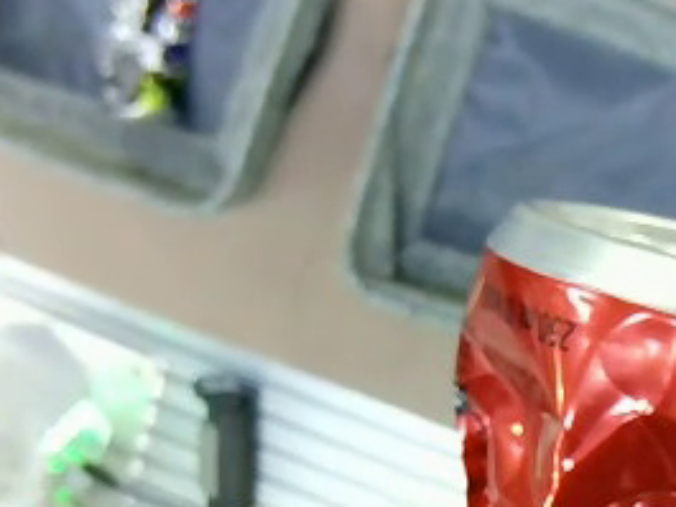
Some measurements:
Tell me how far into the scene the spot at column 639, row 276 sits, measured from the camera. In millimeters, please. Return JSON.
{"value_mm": 97}

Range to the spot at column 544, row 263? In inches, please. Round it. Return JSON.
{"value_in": 4}

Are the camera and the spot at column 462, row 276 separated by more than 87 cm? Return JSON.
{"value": false}

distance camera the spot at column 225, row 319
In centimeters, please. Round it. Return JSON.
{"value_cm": 67}

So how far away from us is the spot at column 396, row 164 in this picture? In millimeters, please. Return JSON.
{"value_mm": 577}

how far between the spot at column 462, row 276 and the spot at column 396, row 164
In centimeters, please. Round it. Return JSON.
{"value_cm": 9}

